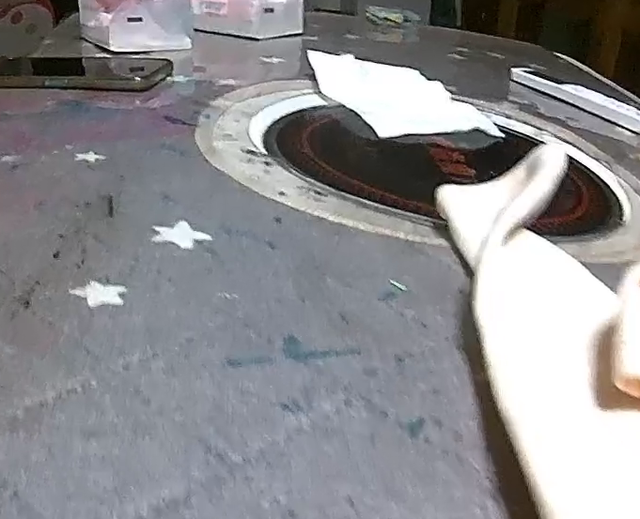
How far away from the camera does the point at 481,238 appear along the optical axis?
300 millimetres

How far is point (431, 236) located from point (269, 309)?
0.365 feet

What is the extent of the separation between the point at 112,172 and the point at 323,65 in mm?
267

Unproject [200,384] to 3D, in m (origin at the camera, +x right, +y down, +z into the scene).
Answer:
(-0.037, 0.038, 0.211)

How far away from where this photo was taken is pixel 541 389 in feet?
0.64

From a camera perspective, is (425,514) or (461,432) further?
(461,432)

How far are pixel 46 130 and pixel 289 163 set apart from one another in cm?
15.8

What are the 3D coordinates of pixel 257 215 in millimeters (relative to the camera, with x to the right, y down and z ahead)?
(-29, -21, 327)

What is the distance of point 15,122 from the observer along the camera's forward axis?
43.6 cm

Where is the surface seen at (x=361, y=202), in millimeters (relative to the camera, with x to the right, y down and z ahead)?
(22, -30, 362)

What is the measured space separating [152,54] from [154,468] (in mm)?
540

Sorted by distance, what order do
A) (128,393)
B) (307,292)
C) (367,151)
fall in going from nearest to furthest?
(128,393) → (307,292) → (367,151)

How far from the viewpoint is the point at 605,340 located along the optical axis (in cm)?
21.1

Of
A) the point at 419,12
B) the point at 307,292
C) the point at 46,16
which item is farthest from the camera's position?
the point at 419,12

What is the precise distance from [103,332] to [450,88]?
18.80 inches

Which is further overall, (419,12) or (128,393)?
(419,12)

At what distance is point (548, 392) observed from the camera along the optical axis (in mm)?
193

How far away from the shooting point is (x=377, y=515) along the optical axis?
172mm

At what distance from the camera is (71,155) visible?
381 millimetres

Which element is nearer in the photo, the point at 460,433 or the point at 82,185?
the point at 460,433

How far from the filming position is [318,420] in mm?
203

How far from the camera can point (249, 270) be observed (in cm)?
27.8

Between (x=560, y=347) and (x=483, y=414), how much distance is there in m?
0.03
